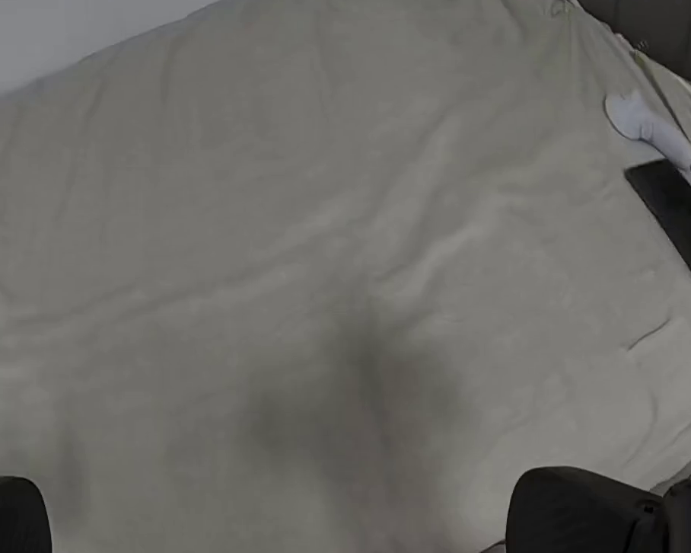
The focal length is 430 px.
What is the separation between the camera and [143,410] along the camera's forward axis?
322 millimetres

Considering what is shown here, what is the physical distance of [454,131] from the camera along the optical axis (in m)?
0.478

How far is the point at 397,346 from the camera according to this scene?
34.1 cm

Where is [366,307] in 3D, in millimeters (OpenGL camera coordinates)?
(18, -26, -364)

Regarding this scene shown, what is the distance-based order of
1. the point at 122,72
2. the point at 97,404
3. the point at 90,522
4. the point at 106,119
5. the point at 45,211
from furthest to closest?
the point at 122,72, the point at 106,119, the point at 45,211, the point at 97,404, the point at 90,522

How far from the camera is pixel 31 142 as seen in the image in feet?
2.035

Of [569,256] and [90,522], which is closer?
[90,522]

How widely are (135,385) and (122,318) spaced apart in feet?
0.250

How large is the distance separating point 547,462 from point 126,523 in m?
0.315

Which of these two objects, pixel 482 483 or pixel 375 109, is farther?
pixel 375 109

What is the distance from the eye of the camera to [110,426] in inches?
12.35

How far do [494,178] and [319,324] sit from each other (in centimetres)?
23.8

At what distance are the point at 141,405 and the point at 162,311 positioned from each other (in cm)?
9.4

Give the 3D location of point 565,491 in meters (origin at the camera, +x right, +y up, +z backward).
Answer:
(0.045, -0.042, -0.073)

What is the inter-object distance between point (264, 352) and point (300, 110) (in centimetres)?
34.1

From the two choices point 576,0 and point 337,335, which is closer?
point 337,335

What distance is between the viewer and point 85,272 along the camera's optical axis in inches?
16.34

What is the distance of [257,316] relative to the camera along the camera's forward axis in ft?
1.208

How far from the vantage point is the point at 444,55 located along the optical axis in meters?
0.584

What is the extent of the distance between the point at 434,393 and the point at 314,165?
281mm

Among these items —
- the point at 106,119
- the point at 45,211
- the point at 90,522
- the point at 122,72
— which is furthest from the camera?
the point at 122,72

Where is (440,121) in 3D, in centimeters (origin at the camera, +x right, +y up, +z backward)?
(11.7, 18.3, -49.1)

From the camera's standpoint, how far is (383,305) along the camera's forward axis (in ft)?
1.194
